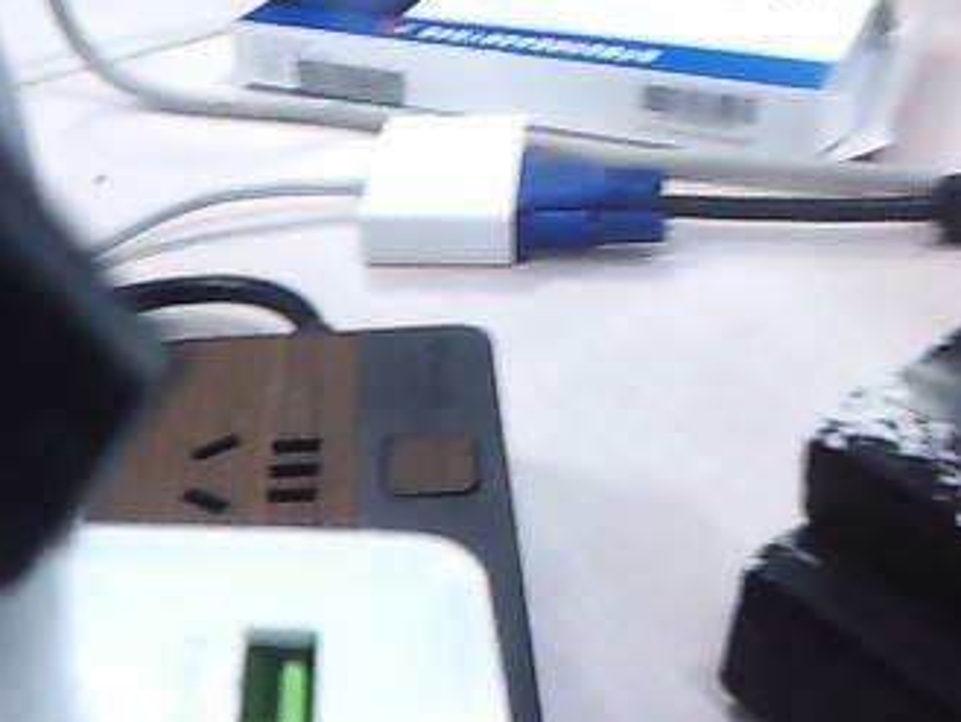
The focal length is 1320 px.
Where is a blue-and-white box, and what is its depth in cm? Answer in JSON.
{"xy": [644, 48], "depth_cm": 38.9}
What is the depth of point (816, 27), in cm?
38.9
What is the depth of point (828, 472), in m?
0.197
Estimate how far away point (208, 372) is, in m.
0.252
